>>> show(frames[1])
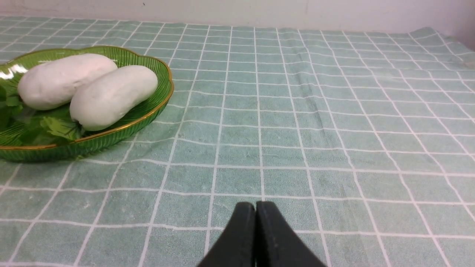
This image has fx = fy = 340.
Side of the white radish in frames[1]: left.
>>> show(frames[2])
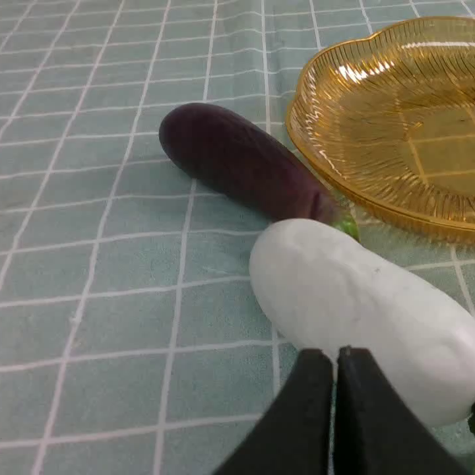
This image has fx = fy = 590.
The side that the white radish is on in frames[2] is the right.
